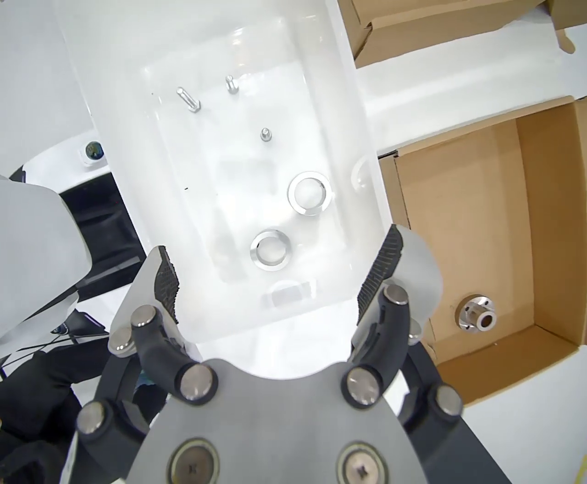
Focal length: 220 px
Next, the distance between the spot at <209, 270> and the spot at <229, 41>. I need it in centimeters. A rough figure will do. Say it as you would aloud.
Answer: twenty-six centimetres
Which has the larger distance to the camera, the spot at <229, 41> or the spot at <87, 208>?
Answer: the spot at <87, 208>
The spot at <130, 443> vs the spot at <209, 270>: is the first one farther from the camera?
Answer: no
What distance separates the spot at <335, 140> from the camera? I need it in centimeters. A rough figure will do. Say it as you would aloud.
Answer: twenty-five centimetres
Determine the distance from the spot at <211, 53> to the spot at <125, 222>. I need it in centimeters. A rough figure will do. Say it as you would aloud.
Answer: fifty-eight centimetres
